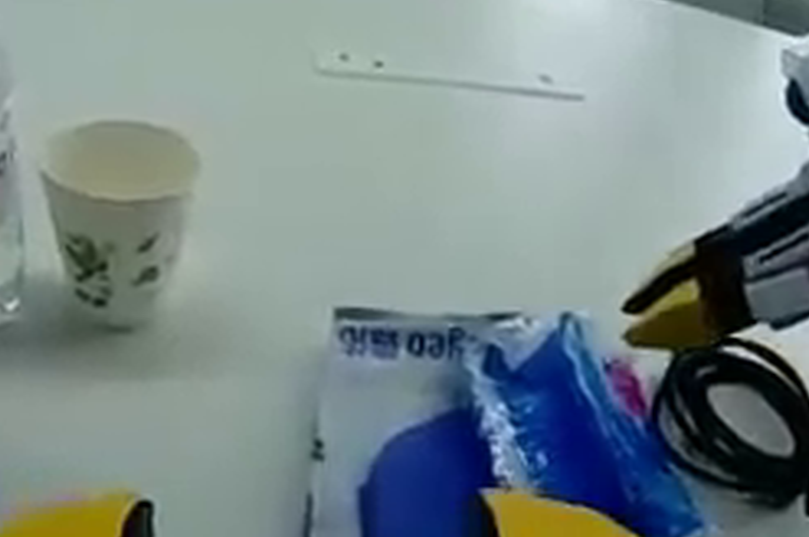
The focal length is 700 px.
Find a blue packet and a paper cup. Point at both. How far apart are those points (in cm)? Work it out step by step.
Blue packet: pixel (564, 443), depth ≈ 26.7 cm
Paper cup: pixel (119, 175), depth ≈ 32.3 cm
Gap across the image ≈ 23.0 cm
Depth gap = 32.3 − 26.7 = 5.6 cm
Straight-line distance = √(gap across the image² + depth gap²) = √(23.0² + 5.6²) = 23.7 cm
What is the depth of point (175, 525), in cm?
23.9
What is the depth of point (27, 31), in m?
0.609
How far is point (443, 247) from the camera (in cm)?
42.3
